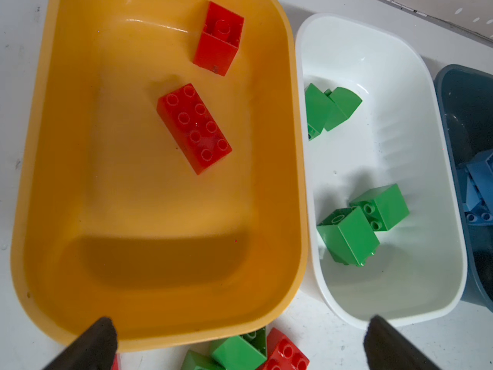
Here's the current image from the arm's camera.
How far are the pincers' tips from the yellow tub at (164,248)? No need to be exact. Tell me briefly.
About 5 inches straight-line.
If the gripper moves 6.5 inches in the direction it points, is it still short of the green brick at (352,242), or not? Return a boolean.
false
the depth at the blue brick at (488,170)? No need to be exact. Tell me briefly.
Estimated at 11 inches.
Along the gripper's pointing direction, how far is the fingertip plane from the white tub at (388,145)? No need to be exact. Tell me briefly.
9 inches from the fingertips.
does the gripper need to shift left to line up with the green brick at (352,242)
Return a boolean.
false
